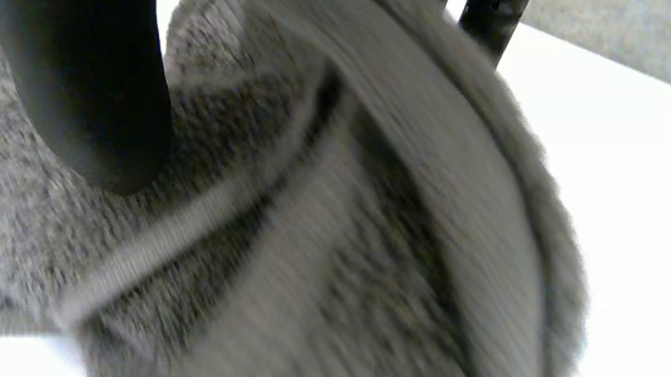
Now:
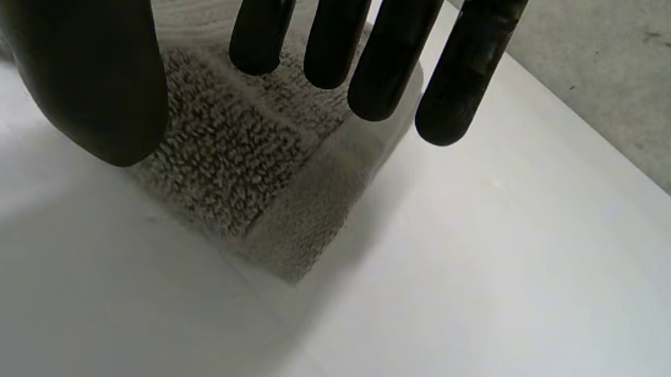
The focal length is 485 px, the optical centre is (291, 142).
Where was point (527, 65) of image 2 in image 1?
[646, 70]
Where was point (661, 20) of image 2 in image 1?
out of view
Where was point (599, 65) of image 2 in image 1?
out of view
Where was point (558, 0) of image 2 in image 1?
[662, 1]
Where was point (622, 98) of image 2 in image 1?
out of view
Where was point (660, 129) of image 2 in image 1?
out of view
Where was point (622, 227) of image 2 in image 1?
out of view
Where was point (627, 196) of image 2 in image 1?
out of view
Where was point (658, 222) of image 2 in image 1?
out of view
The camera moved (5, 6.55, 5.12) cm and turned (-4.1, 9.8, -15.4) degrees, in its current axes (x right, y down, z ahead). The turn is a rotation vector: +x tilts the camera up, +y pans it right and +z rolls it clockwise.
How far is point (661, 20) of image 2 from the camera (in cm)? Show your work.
In image 1: out of view, so can't triangulate
Depth by eye: about 49.6 cm
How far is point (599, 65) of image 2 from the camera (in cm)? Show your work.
In image 1: out of view, so can't triangulate
Depth by eye: about 53.5 cm
